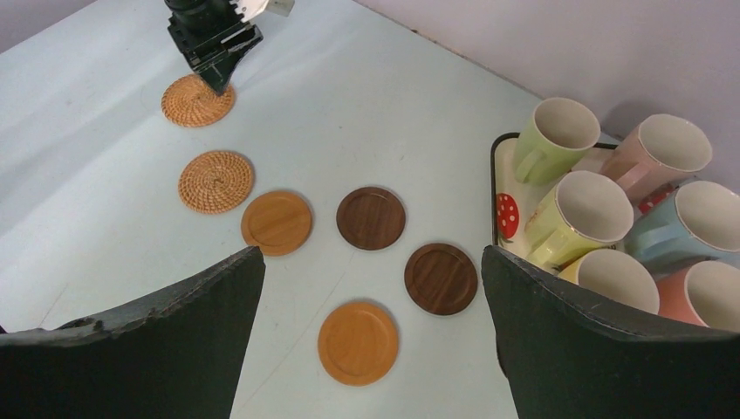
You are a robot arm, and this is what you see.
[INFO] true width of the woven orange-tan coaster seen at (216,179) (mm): 99
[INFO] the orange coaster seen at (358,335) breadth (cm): 9
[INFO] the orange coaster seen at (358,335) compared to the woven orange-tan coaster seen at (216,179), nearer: orange coaster
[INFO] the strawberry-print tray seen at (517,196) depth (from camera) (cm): 52
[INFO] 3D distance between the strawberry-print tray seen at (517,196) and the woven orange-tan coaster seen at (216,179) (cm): 41
